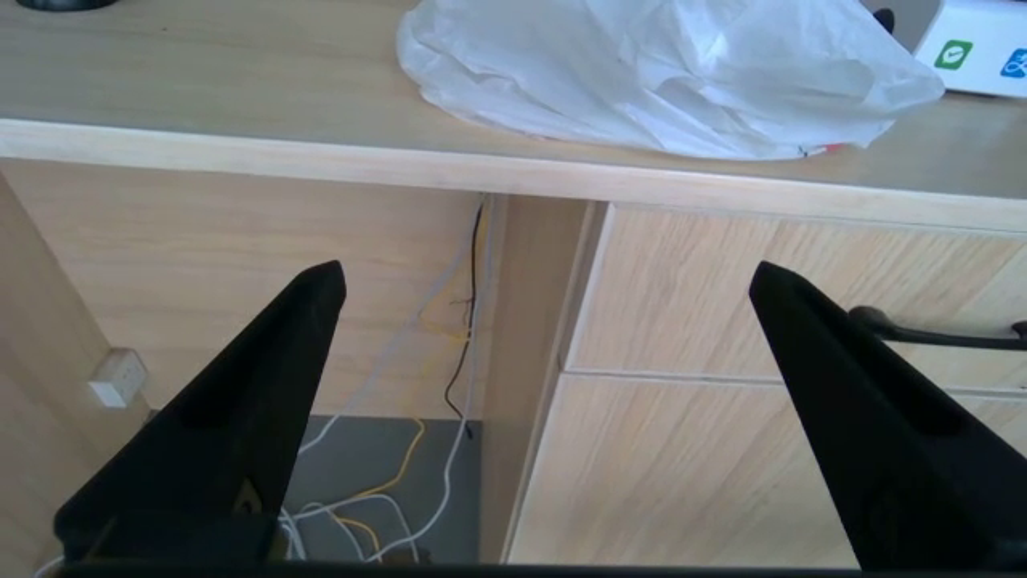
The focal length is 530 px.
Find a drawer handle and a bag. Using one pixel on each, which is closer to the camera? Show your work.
Drawer handle: pixel (939, 339), depth ≈ 29.0 cm
Bag: pixel (718, 79), depth ≈ 21.1 cm
Compare the depths: 21.1 < 29.0
Closer: bag
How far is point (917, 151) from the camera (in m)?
0.285
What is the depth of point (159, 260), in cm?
86.9
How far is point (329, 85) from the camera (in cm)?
27.5
